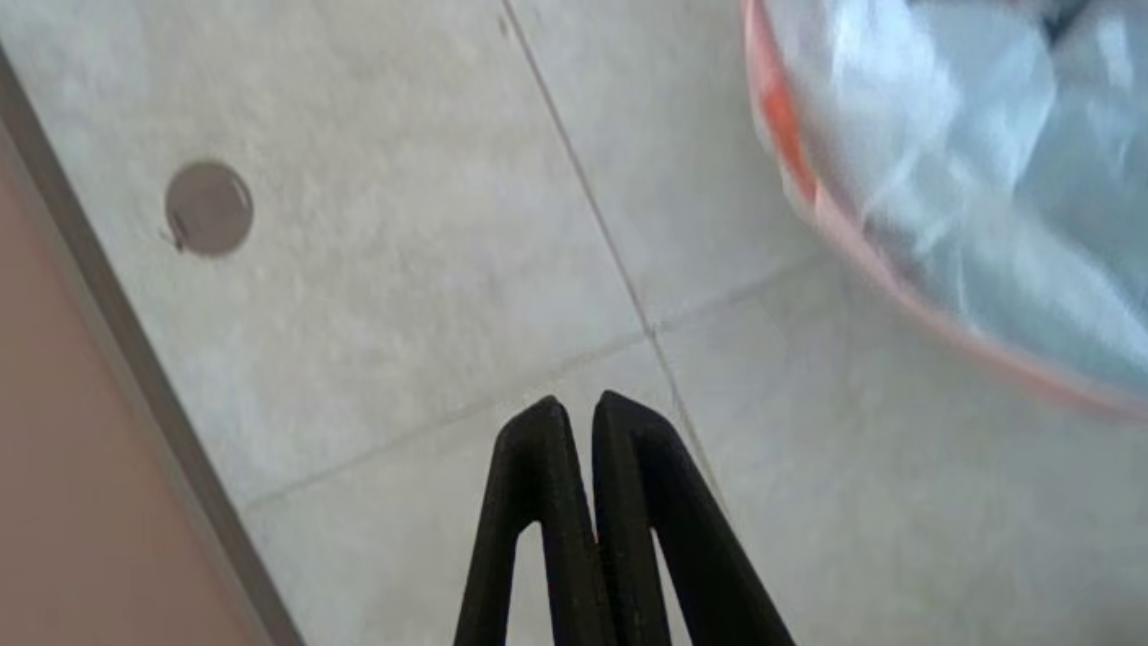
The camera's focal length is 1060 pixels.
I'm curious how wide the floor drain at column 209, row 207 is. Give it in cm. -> 6
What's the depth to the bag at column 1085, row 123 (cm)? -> 34
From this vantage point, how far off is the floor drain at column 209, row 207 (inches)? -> 27
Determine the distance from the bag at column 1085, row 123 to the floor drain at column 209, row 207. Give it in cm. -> 51
